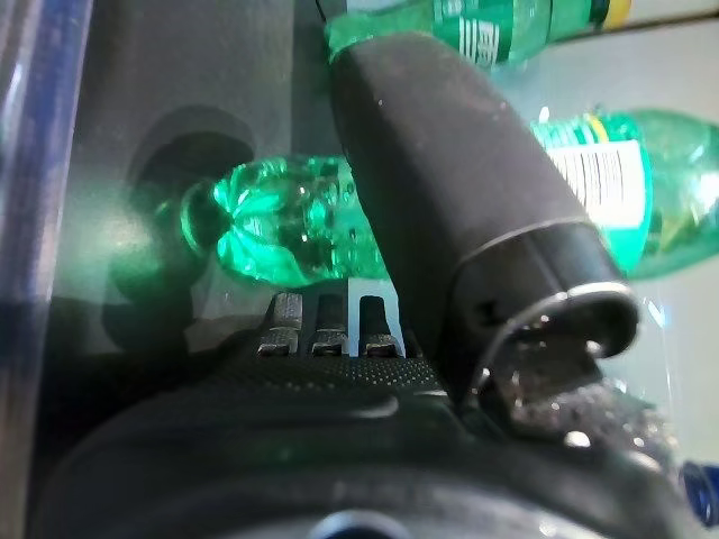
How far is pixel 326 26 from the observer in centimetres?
29.3

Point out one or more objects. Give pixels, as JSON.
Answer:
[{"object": "bottle", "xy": [287, 219]}]
